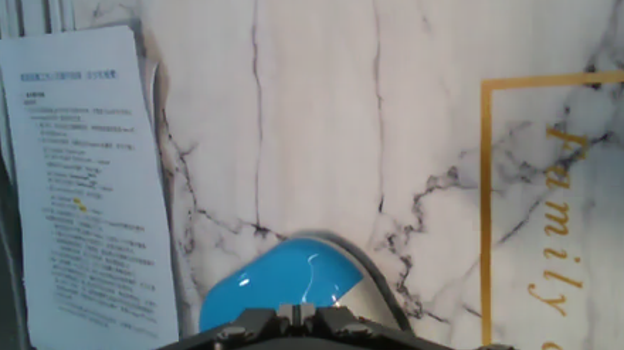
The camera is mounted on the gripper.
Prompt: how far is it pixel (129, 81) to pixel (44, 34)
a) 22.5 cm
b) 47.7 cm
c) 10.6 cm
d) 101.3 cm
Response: c

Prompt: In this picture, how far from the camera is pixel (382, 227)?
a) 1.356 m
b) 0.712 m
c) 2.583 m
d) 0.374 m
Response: d

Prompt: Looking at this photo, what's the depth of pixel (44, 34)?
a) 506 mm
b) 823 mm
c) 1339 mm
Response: a

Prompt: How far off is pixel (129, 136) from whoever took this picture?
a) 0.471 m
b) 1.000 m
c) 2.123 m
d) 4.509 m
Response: a

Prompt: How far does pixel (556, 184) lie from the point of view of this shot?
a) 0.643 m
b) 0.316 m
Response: b

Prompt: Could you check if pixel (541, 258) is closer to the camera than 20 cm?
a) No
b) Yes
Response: a

